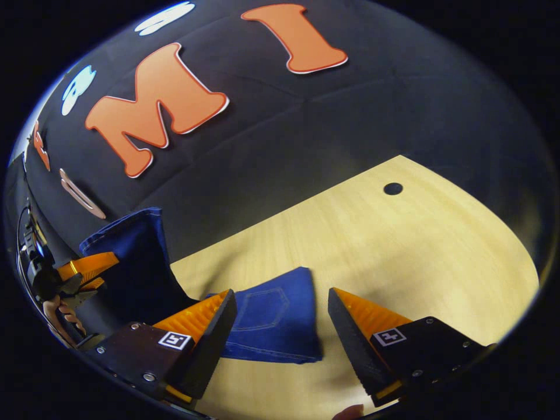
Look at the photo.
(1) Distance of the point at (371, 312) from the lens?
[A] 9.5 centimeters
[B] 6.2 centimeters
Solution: A
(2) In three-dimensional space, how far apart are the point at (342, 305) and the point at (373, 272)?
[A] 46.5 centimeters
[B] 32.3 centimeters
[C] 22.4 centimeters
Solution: C
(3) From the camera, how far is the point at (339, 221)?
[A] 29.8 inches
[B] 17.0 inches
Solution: B
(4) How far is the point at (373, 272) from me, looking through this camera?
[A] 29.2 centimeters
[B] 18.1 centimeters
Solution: A
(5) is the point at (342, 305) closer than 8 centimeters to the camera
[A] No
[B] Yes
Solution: A
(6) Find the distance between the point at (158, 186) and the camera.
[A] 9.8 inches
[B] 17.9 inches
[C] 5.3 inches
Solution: B
